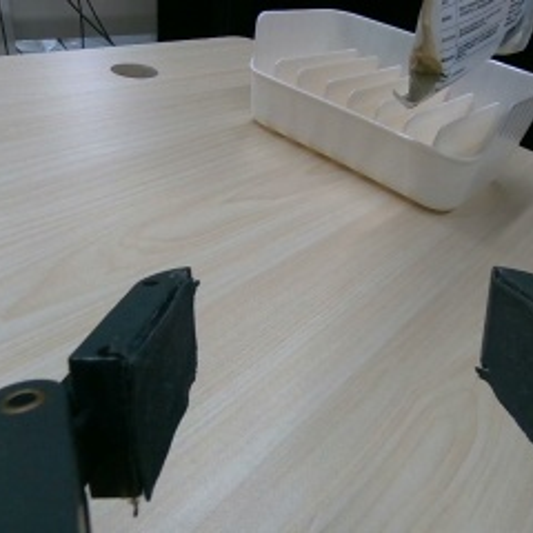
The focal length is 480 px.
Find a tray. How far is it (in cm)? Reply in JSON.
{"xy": [354, 123], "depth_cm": 37.7}
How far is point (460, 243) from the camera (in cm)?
35.4
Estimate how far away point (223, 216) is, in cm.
32.5
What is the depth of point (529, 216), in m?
0.405
